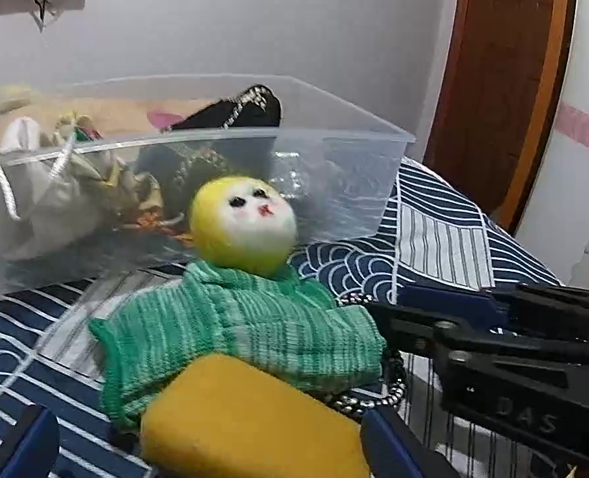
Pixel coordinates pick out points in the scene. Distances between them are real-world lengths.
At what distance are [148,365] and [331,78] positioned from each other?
1983 mm

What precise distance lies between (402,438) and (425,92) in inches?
99.70

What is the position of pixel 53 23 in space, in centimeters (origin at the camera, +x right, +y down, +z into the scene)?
(-79.6, -82.2, 112.9)

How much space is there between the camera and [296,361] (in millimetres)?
132

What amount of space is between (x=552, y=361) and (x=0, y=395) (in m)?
0.205

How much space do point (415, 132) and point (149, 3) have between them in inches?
66.91

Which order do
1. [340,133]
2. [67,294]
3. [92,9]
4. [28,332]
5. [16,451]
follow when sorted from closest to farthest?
[16,451], [28,332], [67,294], [340,133], [92,9]

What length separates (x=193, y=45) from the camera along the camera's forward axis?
1.474m

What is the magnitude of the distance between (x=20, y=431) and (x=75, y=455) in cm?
4.8

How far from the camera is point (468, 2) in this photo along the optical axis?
6.330 feet

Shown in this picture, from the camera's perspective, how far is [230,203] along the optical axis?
0.556 ft

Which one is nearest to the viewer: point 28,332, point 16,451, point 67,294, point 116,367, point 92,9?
point 16,451

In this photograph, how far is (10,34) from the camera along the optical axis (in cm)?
105.4

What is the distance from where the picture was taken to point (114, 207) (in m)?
0.172

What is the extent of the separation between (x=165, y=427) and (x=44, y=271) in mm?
119

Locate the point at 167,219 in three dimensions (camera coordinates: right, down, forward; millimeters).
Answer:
(-61, -10, 191)

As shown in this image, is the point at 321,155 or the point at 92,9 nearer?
the point at 321,155

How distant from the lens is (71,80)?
4.175 feet

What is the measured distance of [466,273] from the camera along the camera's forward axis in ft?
0.858

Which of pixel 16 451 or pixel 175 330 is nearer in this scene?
pixel 16 451

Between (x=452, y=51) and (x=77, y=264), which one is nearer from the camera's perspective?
(x=77, y=264)

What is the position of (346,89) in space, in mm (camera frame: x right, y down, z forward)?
(288, -765, 1986)

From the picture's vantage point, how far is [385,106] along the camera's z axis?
2181 mm
